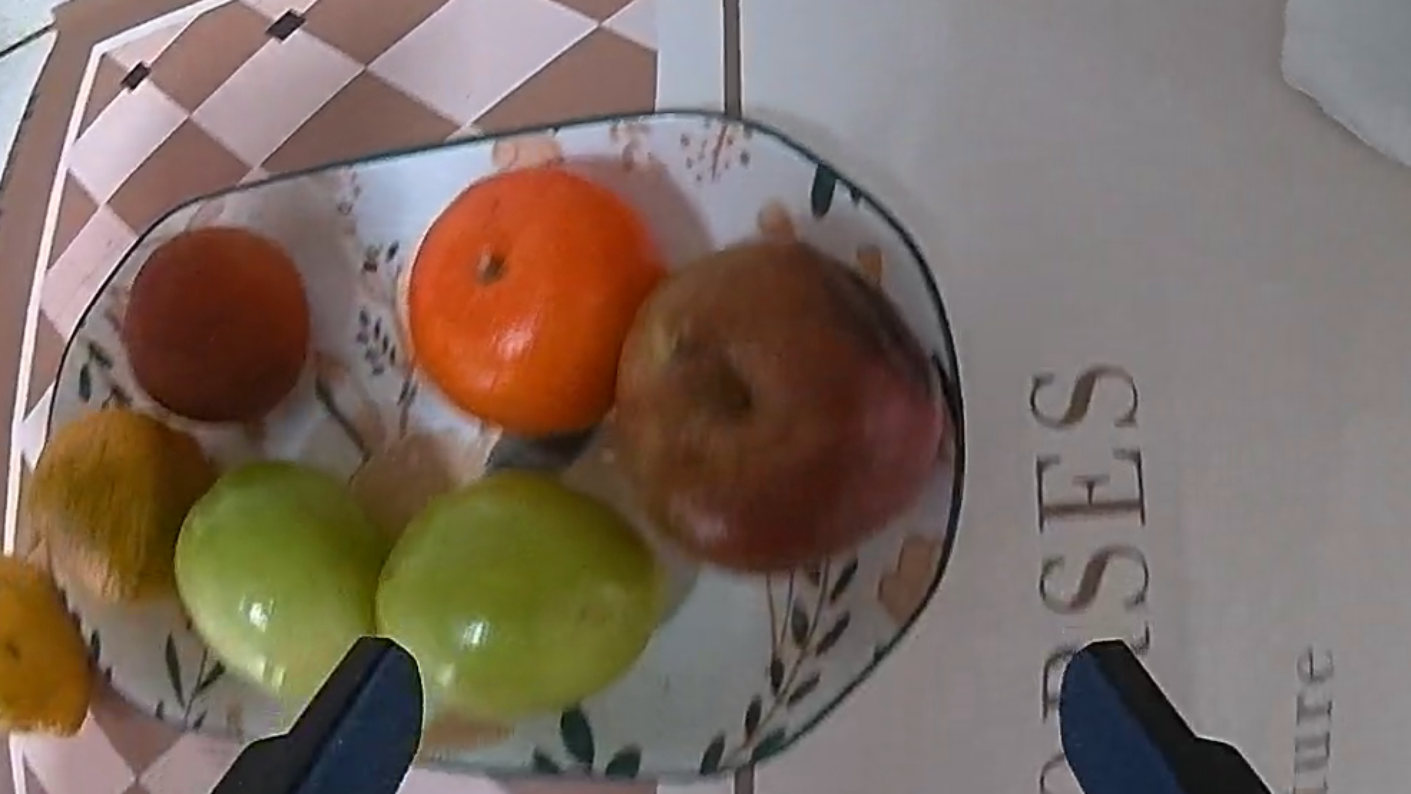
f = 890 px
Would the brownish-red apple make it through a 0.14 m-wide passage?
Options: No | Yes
Yes
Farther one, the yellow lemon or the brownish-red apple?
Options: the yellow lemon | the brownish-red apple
the yellow lemon
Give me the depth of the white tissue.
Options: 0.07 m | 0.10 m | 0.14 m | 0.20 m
0.20 m
